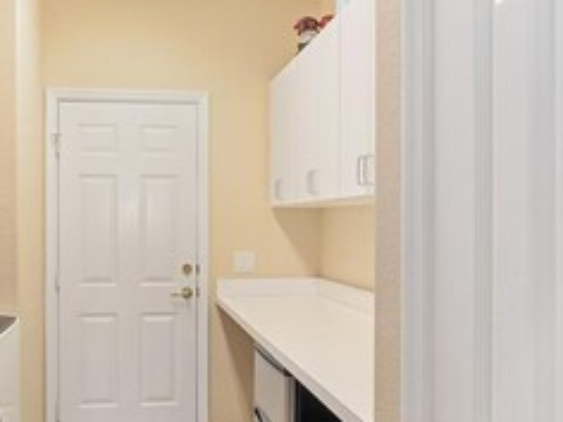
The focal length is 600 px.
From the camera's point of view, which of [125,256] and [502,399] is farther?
[125,256]

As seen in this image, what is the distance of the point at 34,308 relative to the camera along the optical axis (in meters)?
3.02

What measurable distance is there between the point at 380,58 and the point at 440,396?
572 millimetres

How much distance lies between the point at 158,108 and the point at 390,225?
108 inches

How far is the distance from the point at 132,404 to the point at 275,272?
3.80 feet

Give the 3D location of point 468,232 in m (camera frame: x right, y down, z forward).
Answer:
(0.23, 0.03, 0.81)

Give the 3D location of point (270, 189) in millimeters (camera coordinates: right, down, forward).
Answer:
(-95, -127, 3627)

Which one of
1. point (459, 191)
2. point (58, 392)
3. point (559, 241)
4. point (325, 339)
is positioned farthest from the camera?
point (58, 392)

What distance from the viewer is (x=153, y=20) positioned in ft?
11.5

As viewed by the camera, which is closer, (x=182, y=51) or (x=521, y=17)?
(x=521, y=17)

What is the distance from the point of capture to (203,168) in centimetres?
356

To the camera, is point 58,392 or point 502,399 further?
point 58,392

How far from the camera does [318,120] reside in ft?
8.78

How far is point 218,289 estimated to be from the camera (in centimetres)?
355

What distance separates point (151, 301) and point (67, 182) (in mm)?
865

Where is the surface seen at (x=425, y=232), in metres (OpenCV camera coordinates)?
(0.20, 0.03, 0.90)

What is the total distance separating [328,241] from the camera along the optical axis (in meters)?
3.64

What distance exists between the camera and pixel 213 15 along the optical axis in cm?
360

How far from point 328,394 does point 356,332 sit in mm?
1066

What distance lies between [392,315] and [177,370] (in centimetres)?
275

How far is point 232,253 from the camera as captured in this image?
142 inches

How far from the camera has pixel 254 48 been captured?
3.67 meters

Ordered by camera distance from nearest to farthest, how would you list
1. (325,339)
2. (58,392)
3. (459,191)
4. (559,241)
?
(559,241)
(459,191)
(325,339)
(58,392)
